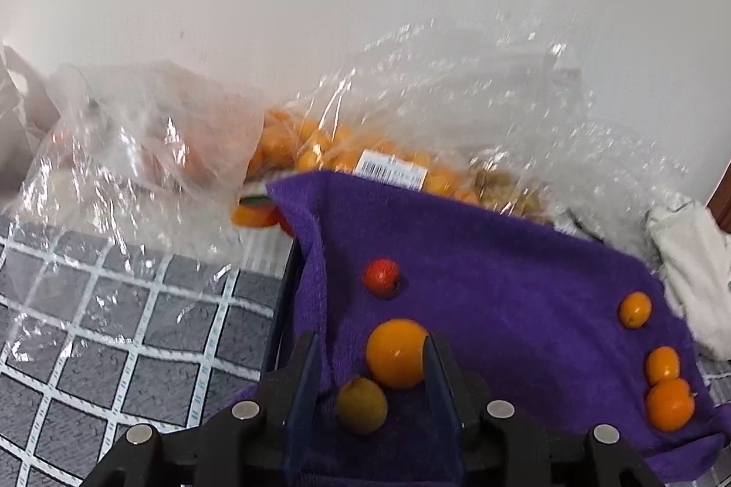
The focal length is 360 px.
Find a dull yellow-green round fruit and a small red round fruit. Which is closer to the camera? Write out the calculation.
Dull yellow-green round fruit: at (360, 404), depth ≈ 14.5 cm
Small red round fruit: at (382, 278), depth ≈ 20.8 cm
Compare the depths: 14.5 < 20.8
Closer to the camera: dull yellow-green round fruit
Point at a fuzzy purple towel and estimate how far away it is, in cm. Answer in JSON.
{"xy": [495, 289], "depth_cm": 25.3}
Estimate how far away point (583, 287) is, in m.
0.284
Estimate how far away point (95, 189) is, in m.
0.181
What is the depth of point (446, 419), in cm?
7.8
